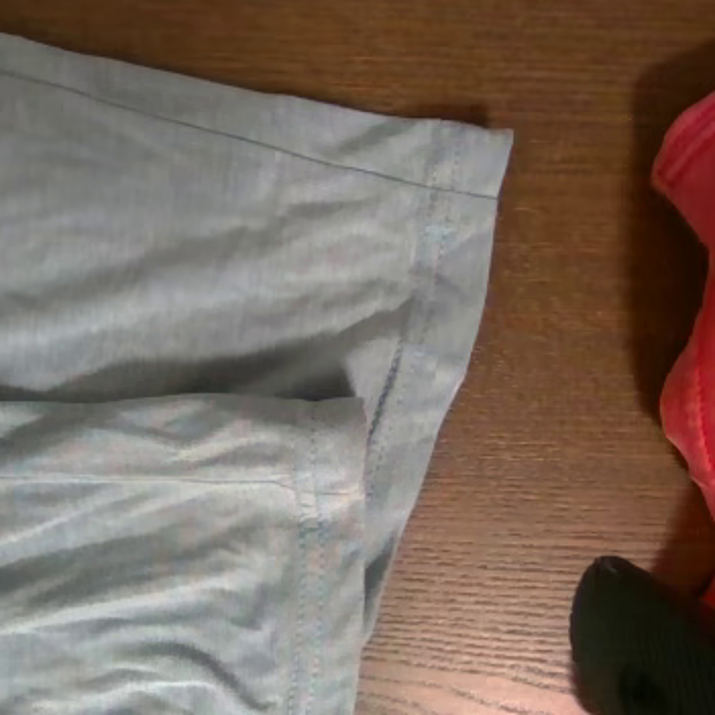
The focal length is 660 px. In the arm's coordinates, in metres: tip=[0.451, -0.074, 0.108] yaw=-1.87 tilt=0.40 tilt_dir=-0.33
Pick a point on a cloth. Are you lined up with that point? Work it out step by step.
Cloth: at (56, 294)
Spot straight below the gripper: (265, 450)
Offset right in the image ≈ -0.066 m
Offset up in the image ≈ 0.047 m
Image right, in the arm's axes = (cos(yaw), sin(yaw)) = (cos(-1.87), sin(-1.87)) = (-0.295, -0.956)
Image up, in the arm's axes = (-sin(yaw), cos(yaw)) = (0.956, -0.295)
Move = offset right × image right + offset up × image up = -0.066 × (-0.295, -0.956) + 0.047 × (0.956, -0.295) = (0.064, 0.049) m
Target = tip + move = (0.451, -0.074) + (0.064, 0.049) = (0.515, -0.025) m
Length of the move = √(0.064² + 0.049²) = 0.081 m
Lined up (within 0.02 m)? 0.081 ≥ 0.02, so no
